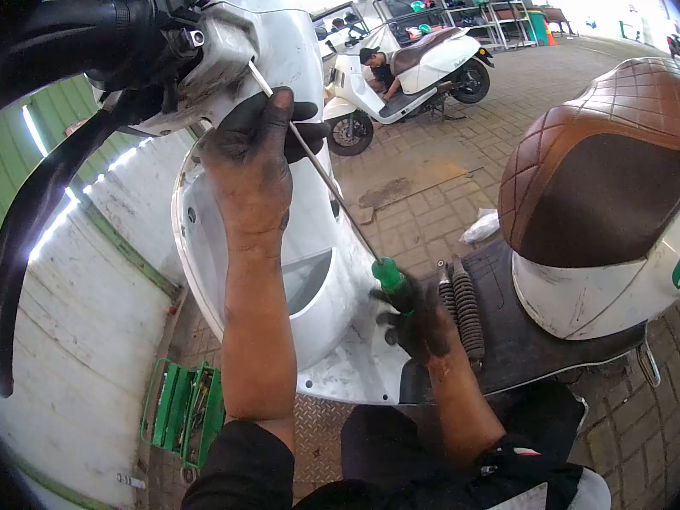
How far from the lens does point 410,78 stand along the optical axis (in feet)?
5.962

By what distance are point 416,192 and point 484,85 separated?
66.17 inches

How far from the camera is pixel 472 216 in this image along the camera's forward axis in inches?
47.23

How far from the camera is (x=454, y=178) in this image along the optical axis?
58.93 inches

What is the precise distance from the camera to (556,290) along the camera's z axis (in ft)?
1.110

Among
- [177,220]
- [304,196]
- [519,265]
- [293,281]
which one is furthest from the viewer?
[519,265]

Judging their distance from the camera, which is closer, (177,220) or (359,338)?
(177,220)

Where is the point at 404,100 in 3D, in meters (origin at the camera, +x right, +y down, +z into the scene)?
(0.548, -1.360, 1.964)

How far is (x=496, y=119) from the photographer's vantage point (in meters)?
1.721

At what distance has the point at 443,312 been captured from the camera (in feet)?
1.007

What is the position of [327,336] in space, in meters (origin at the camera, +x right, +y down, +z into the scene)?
(-0.019, 0.120, 0.376)

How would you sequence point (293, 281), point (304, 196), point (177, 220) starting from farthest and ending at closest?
point (293, 281) → point (304, 196) → point (177, 220)

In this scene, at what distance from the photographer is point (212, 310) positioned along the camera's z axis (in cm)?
25.2

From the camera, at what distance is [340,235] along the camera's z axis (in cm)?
38.0

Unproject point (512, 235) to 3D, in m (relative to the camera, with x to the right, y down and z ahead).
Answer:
(0.270, -0.030, 0.344)

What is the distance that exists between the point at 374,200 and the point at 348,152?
94.3cm

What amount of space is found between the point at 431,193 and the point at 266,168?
1.484 metres

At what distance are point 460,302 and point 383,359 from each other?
0.239m

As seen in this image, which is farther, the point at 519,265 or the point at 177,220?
the point at 519,265

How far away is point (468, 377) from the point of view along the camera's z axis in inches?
12.60

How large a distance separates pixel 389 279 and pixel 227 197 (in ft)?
0.690

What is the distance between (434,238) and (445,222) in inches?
4.45

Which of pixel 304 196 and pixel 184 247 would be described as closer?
pixel 184 247
